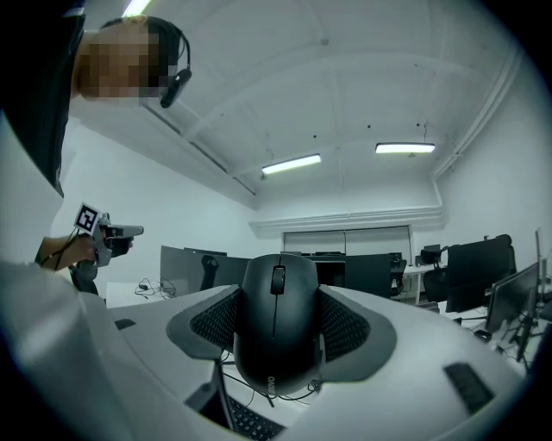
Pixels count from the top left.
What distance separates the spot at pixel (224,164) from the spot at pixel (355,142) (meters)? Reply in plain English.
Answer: My estimate is 3.21 metres.
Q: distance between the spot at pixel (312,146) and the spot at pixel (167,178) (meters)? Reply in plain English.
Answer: Somewhere around 2.93 metres.
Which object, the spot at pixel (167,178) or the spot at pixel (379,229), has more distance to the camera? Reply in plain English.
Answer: The spot at pixel (379,229) is further.
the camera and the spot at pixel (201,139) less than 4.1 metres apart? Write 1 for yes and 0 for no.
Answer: 1
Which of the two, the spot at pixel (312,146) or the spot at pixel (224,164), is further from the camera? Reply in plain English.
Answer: I think the spot at pixel (224,164).
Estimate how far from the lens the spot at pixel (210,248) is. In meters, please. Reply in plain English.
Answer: Close to 2.60 metres.
